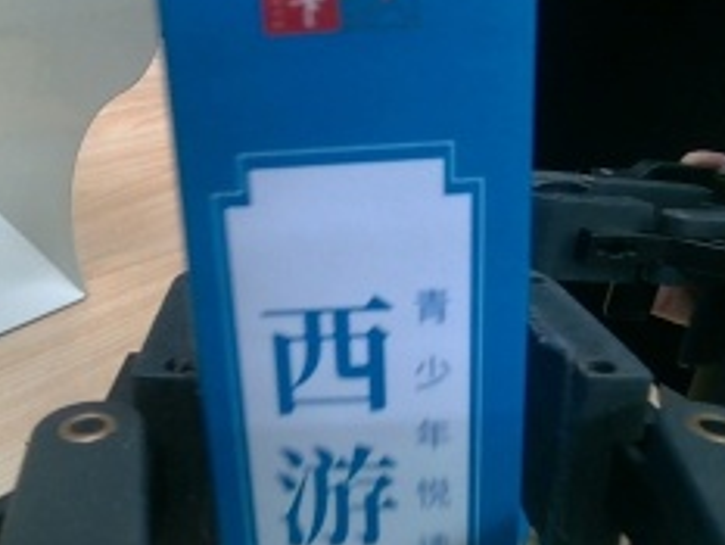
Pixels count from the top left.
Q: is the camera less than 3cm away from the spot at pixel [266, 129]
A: No
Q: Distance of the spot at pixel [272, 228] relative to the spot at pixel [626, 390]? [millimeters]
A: 42mm
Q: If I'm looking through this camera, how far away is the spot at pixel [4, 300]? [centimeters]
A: 28.9cm
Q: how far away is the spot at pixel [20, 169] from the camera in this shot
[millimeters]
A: 310mm
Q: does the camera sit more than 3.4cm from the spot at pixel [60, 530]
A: Yes
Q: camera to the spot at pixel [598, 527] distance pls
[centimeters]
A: 8.1cm
